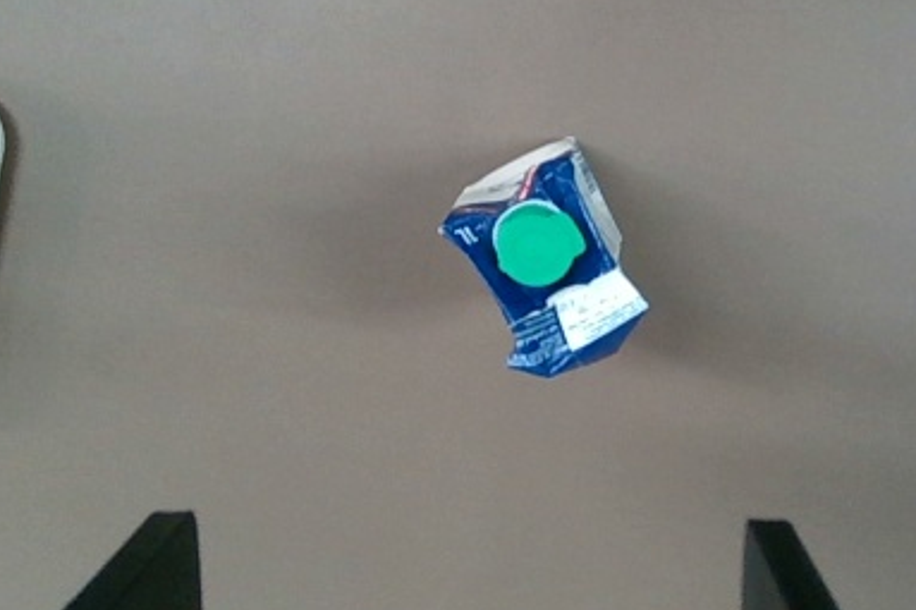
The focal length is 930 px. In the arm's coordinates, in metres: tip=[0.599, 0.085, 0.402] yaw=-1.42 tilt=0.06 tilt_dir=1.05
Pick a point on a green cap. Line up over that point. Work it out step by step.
Green cap: at (539, 242)
Going straight down, the gripper lands at: (536, 309)
Offset right in the image ≈ 0.001 m
Offset up in the image ≈ 0.028 m
Image right, in the arm's axes = (cos(yaw), sin(yaw)) = (cos(-1.42), sin(-1.42)) = (0.150, -0.989)
Image up, in the arm's axes = (-sin(yaw), cos(yaw)) = (0.989, 0.150)
Move = offset right · image right + offset up · image up = 0.001 · (0.150, -0.989) + 0.028 · (0.989, 0.150) = (0.028, 0.003) m
Target = tip + move = (0.599, 0.085) + (0.028, 0.003) = (0.627, 0.088) m
Length of the move = √(0.028² + 0.003²) = 0.028 m
Already lined up (within 0.02 m)? 0.028 ≥ 0.02, so no
